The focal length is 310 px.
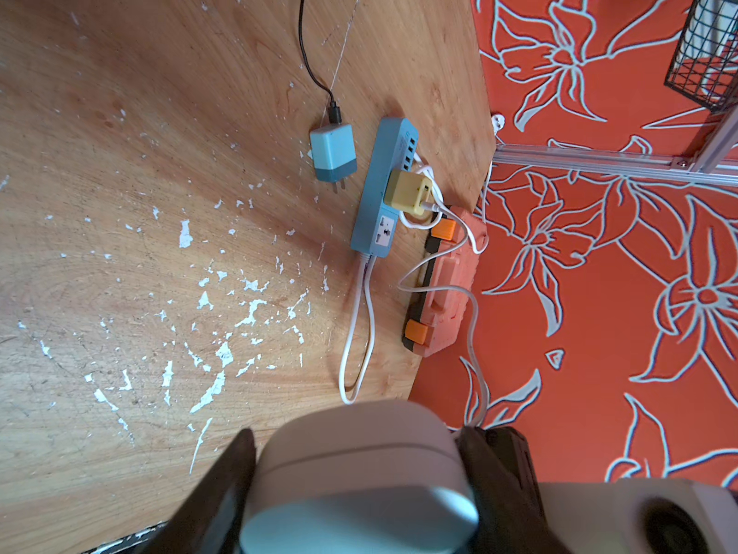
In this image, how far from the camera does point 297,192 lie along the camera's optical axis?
299 mm

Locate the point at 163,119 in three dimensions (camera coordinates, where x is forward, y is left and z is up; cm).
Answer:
(19.0, 13.2, 9.4)

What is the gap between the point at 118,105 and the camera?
0.558 ft

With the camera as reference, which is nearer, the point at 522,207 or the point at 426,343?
the point at 426,343

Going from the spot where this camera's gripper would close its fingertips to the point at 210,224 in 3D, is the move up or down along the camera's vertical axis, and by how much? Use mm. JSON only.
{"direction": "up", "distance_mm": 86}

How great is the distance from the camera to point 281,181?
279 millimetres

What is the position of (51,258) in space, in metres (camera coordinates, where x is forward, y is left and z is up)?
(0.164, 0.177, 0.010)

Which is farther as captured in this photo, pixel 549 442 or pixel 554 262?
pixel 554 262

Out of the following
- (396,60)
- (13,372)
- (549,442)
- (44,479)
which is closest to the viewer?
(13,372)

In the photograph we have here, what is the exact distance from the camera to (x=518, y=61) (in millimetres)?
606

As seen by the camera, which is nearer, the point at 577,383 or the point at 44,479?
the point at 44,479

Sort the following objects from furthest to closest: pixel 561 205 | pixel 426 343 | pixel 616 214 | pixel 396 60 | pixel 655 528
1. pixel 561 205
2. pixel 616 214
3. pixel 426 343
4. pixel 396 60
5. pixel 655 528

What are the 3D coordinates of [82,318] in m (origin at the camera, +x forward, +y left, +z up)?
(0.183, 0.177, -0.024)

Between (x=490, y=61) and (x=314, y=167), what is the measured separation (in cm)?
53.2

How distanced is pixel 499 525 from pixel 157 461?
0.288 metres

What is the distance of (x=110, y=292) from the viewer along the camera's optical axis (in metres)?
0.192

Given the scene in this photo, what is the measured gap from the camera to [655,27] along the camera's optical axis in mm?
474

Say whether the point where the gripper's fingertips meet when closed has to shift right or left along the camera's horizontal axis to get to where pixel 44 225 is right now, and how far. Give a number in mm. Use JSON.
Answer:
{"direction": "left", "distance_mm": 171}

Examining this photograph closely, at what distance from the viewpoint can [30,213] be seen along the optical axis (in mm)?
153

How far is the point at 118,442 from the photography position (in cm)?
22.1

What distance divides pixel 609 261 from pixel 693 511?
2.427ft

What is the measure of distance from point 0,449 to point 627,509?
31.8 centimetres

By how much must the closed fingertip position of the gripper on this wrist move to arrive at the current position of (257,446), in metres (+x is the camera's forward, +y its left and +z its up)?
(0.252, 0.122, -0.130)

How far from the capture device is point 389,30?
0.348m

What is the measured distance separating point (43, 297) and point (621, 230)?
943 mm

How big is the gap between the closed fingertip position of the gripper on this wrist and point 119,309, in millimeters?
193

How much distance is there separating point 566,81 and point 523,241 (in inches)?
13.13
